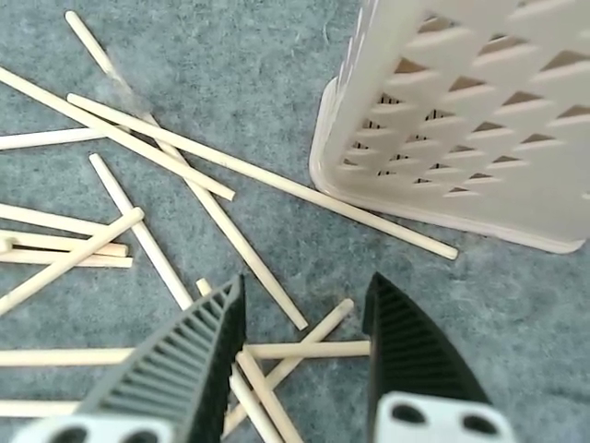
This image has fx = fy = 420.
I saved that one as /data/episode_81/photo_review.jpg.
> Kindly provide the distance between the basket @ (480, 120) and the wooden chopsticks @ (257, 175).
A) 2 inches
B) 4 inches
B) 4 inches
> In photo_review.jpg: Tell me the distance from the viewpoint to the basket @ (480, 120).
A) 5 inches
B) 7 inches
A) 5 inches
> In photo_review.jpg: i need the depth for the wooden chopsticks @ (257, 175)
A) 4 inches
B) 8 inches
B) 8 inches
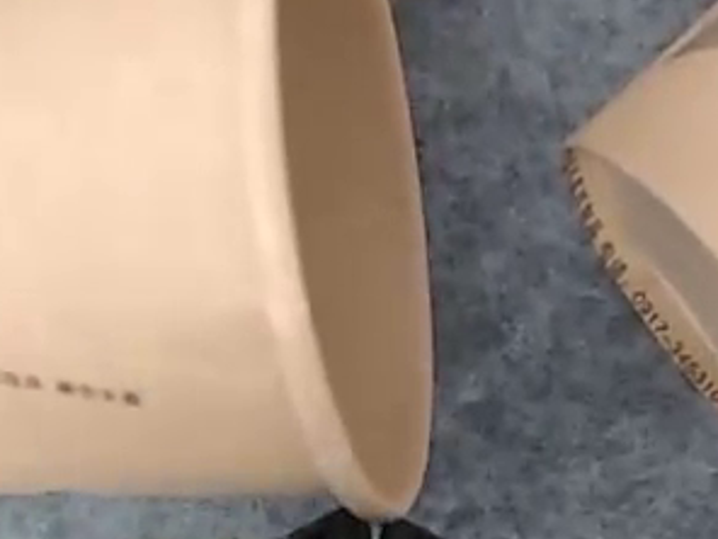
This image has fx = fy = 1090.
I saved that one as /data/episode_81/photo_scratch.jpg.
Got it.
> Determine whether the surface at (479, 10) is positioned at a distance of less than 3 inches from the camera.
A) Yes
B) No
B) No
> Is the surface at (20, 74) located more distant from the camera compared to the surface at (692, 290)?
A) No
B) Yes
A) No
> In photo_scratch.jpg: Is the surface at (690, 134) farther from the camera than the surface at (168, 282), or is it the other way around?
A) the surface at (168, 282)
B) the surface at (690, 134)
B) the surface at (690, 134)
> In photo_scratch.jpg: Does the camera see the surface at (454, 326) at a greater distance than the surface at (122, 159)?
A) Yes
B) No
A) Yes
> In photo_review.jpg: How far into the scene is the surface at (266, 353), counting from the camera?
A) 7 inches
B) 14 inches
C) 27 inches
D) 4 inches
A) 7 inches
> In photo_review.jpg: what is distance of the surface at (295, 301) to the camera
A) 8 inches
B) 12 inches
A) 8 inches
